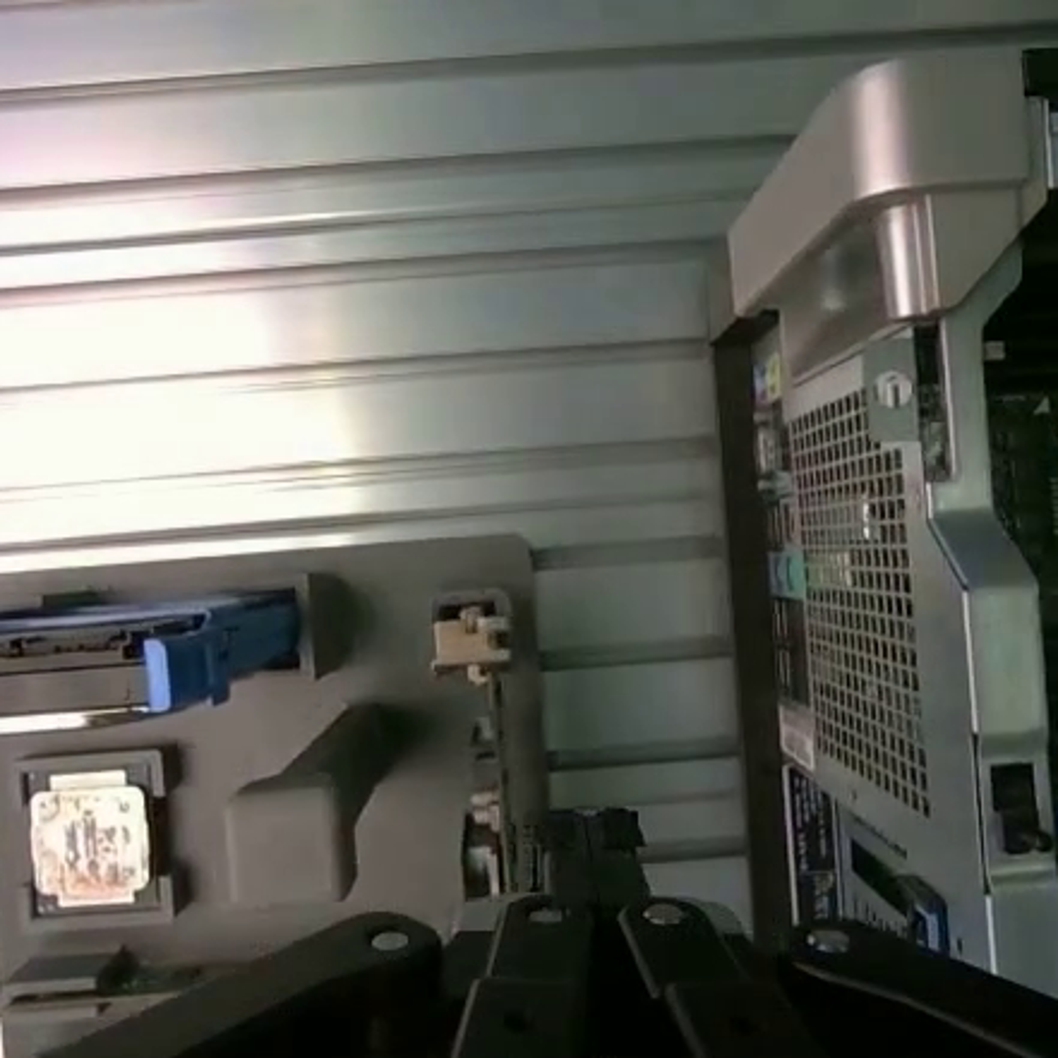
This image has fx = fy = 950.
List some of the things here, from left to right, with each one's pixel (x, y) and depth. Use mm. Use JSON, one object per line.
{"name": "square CPU chip", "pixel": [89, 831], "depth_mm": 349}
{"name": "beige connector part", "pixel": [490, 660], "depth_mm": 291}

